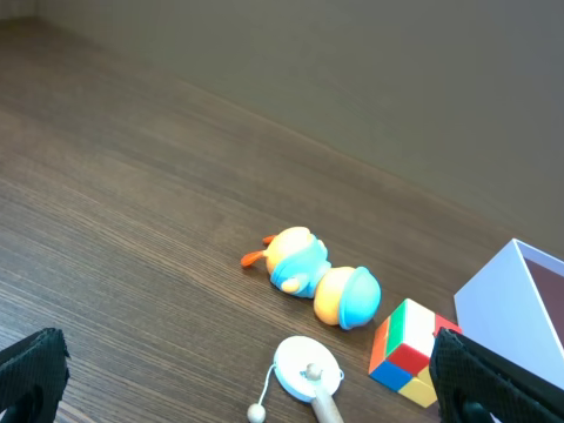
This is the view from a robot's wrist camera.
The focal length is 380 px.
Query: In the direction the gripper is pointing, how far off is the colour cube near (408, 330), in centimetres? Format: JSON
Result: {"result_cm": 14.5}
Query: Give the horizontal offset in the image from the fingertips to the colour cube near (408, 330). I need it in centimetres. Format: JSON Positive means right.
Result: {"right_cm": 11.7}
